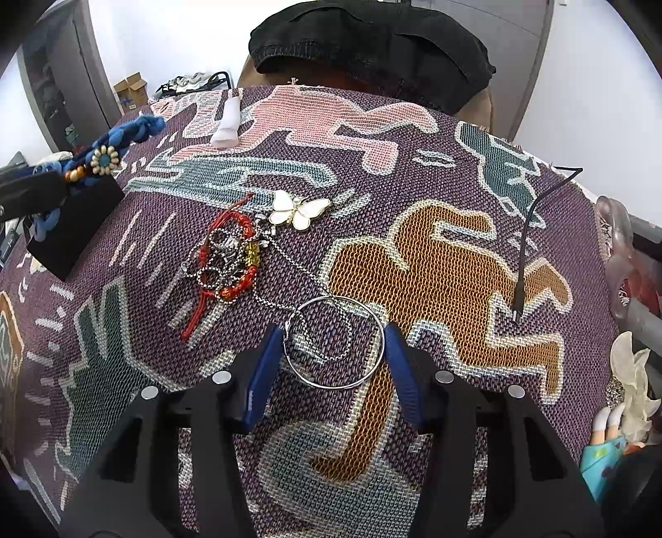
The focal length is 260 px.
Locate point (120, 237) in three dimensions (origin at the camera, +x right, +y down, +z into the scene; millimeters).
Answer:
(-186, -24, 166)

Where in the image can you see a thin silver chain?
(299,266)

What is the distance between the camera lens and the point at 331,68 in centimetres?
37.2

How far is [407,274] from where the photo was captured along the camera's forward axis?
145mm

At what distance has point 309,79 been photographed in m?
0.392

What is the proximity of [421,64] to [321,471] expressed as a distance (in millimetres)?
515

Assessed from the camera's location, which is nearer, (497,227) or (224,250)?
(224,250)

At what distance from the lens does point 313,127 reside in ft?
0.778

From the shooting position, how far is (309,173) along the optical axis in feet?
0.641

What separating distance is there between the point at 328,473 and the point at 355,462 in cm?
1.4

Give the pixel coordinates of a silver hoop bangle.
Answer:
[335,343]

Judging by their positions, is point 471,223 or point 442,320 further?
point 471,223

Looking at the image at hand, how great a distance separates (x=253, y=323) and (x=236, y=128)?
0.219m

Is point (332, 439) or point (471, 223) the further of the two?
point (471, 223)

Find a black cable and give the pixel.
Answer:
(522, 257)

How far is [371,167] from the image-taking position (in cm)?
19.9

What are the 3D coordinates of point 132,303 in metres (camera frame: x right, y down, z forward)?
(-0.139, 0.026, 0.135)

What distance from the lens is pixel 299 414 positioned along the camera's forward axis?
4.18 inches

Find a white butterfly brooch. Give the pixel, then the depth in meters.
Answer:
(298,209), 0.166 meters

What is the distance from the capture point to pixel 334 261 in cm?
15.0

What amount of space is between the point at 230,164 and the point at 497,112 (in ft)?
5.259

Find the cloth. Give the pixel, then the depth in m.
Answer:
(413, 145), 0.218 m
